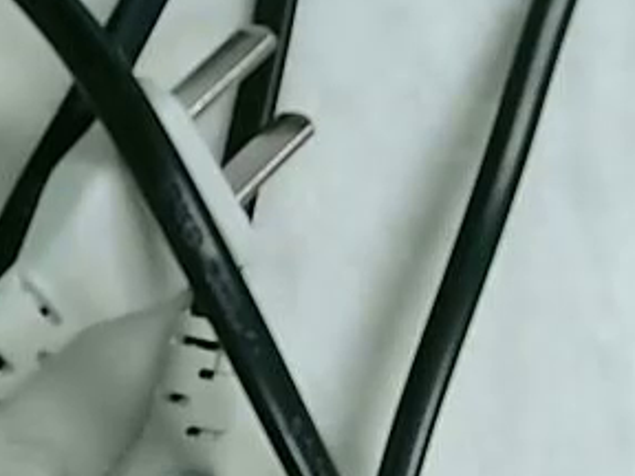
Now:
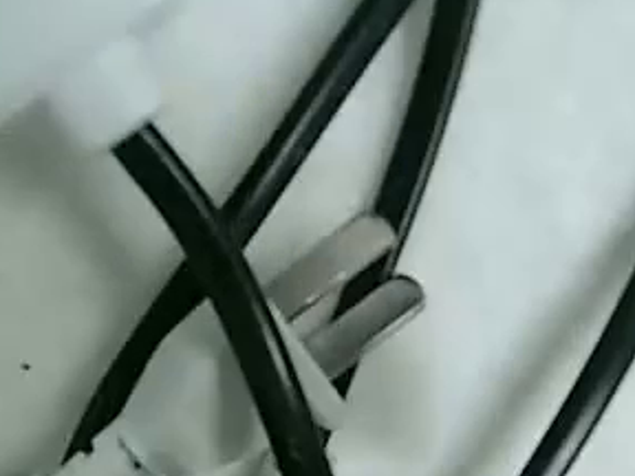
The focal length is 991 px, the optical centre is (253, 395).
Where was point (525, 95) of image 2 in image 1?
out of view
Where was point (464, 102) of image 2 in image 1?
out of view
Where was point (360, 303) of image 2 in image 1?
[240, 142]
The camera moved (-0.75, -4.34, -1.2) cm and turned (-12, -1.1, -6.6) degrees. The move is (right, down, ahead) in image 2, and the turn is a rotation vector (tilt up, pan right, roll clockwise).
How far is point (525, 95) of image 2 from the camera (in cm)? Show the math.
Match in image 1: out of view, so can't triangulate
Estimated depth: about 11.7 cm
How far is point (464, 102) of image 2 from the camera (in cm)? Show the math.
Match in image 1: out of view, so can't triangulate
Estimated depth: about 11.7 cm
